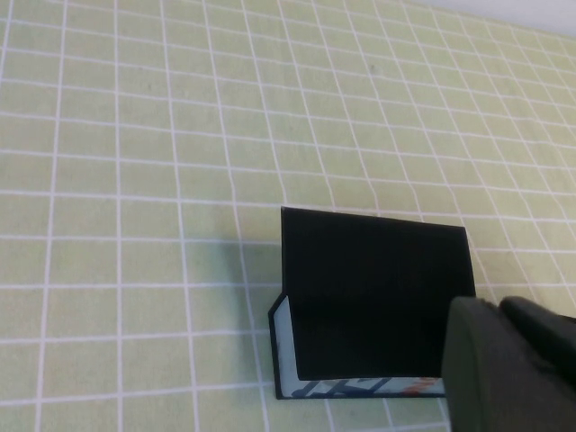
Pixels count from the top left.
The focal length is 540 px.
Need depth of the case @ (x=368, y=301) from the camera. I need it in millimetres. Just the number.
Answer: 395
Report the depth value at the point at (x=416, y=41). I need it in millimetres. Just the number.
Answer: 712
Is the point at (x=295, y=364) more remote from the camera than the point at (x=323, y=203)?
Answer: No
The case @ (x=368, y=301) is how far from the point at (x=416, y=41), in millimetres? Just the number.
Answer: 445
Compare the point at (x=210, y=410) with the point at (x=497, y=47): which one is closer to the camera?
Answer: point at (x=210, y=410)
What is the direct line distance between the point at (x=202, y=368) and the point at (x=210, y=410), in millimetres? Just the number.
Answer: 30
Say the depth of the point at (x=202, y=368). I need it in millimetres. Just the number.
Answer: 387
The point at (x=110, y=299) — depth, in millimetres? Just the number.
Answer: 395
